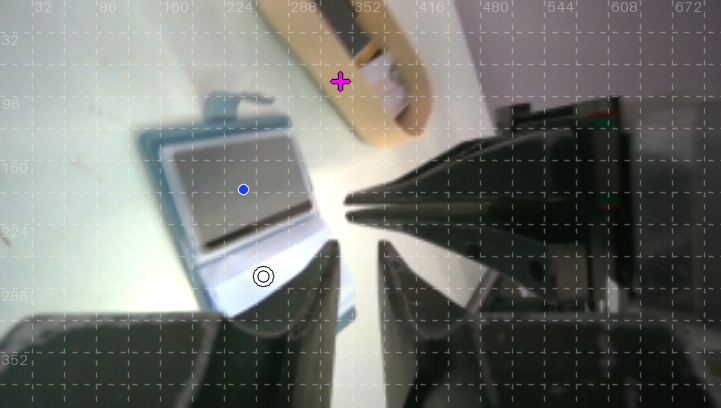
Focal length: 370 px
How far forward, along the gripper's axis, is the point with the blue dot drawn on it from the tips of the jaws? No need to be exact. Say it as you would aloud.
six centimetres
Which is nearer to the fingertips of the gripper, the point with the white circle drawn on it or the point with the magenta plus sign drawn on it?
the point with the white circle drawn on it
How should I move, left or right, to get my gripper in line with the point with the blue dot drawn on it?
left
